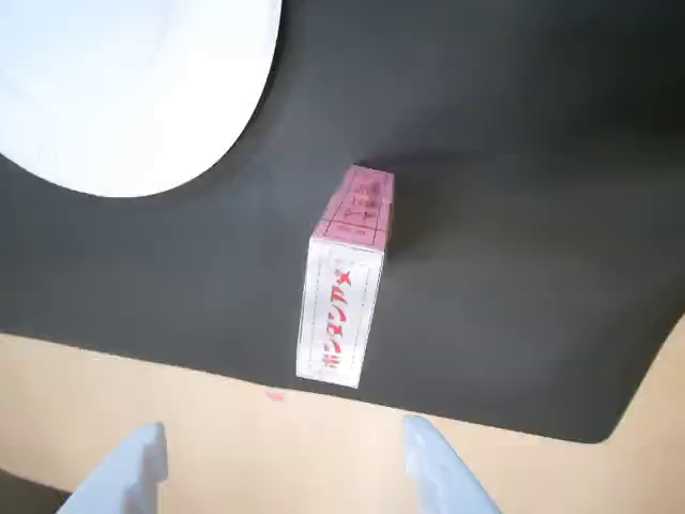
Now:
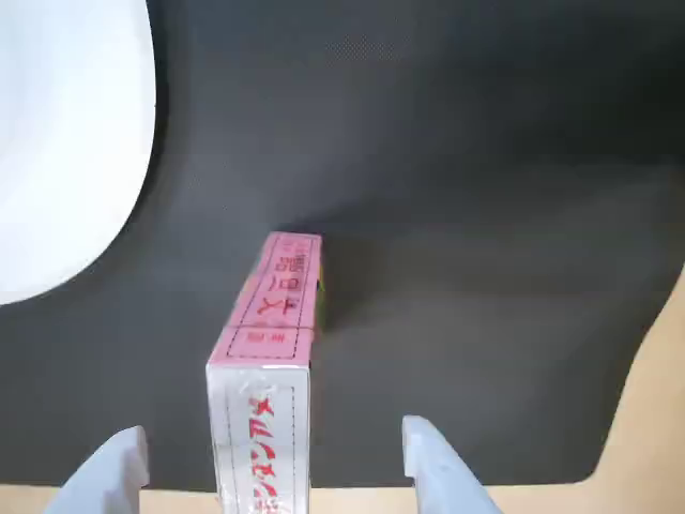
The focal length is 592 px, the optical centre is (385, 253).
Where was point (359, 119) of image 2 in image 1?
[452, 68]
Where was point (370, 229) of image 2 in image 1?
[449, 167]
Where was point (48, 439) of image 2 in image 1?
[109, 328]
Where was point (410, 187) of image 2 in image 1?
[489, 135]
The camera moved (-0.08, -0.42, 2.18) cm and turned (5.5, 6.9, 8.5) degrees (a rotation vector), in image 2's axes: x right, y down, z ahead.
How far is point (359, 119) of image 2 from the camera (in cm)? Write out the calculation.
In image 1: (452, 68)
Lens distortion: too large to triangulate
Estimated depth: about 18.1 cm
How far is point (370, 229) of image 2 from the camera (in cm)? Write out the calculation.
In image 1: (449, 167)
Lens distortion: small
Corrected for the turn = (449, 167) rotated by (-5.5, -6.9, -8.5) degrees = (368, 221)
Disparity in y = 221 - 229 = -8 px, too small to triangulate
Estimated depth: about 19.7 cm
